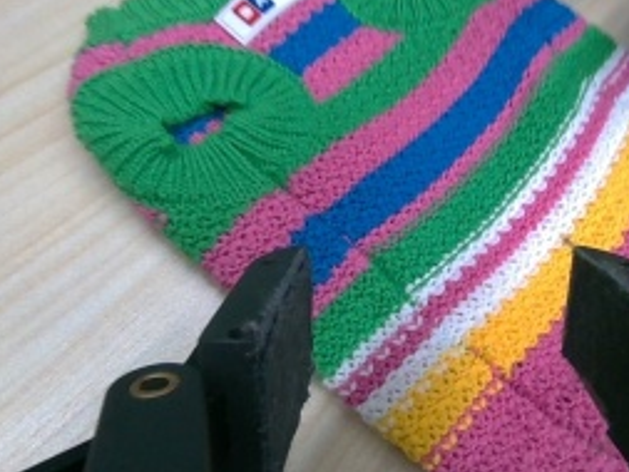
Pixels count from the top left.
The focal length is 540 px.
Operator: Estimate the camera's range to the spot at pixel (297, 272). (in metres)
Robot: 0.09 m
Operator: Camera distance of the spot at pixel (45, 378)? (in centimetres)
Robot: 14 cm
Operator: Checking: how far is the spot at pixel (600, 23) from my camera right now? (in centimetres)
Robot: 20 cm
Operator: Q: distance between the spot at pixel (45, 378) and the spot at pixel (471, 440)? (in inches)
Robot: 4 in
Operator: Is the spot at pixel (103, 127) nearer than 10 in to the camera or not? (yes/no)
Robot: Yes
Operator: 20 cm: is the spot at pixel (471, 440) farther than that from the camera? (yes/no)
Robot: No
